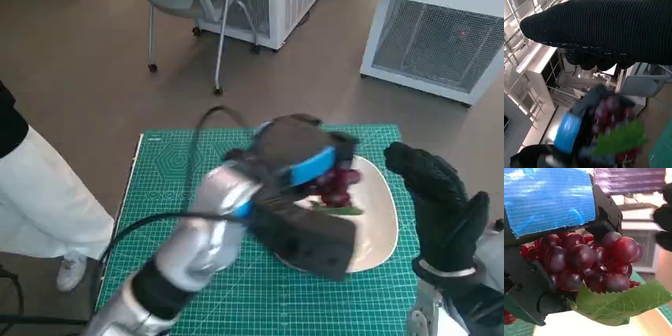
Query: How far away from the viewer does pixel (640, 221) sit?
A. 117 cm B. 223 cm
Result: A
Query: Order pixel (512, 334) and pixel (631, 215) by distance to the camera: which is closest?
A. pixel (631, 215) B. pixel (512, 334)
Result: B
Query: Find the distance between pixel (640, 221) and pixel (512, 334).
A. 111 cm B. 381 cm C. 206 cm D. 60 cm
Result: A
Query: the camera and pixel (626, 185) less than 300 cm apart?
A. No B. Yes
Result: B
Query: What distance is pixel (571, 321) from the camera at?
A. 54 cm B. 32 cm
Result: B
